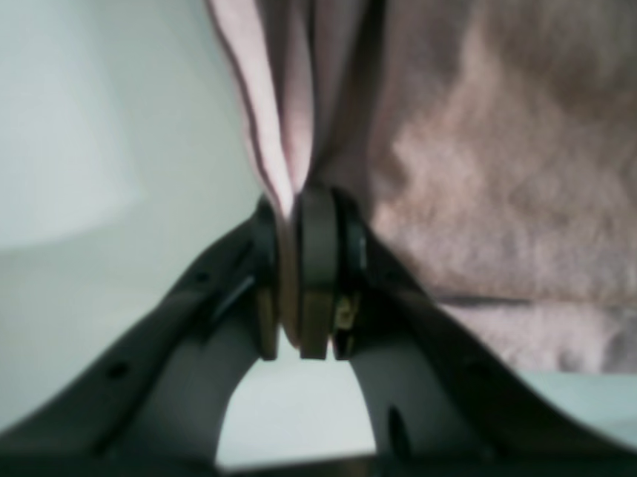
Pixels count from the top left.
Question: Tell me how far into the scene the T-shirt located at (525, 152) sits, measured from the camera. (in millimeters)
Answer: 127 millimeters

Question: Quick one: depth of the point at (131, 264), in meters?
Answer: 0.131 meters

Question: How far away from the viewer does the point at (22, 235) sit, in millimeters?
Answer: 130 millimeters

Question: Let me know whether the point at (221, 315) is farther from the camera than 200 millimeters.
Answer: No

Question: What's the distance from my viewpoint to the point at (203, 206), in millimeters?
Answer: 120 millimeters

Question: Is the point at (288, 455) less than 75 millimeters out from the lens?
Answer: No

